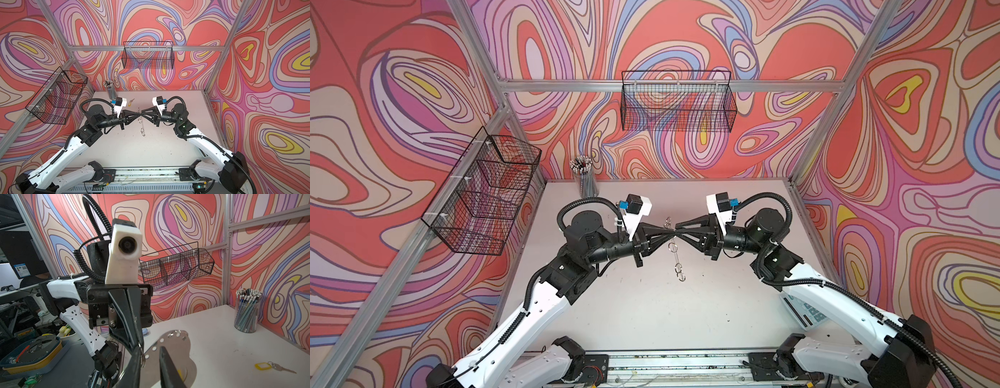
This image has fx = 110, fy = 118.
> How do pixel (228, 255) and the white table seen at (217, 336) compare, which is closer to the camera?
the white table seen at (217, 336)
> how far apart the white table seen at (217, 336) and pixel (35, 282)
Around 43.3 inches, point to point.
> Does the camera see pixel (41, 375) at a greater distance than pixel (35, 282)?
Nope
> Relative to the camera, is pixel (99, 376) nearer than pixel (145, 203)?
Yep
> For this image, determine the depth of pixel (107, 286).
Roughly 6.0 inches from the viewpoint.
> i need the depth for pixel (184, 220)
I'd say 24.2 inches.
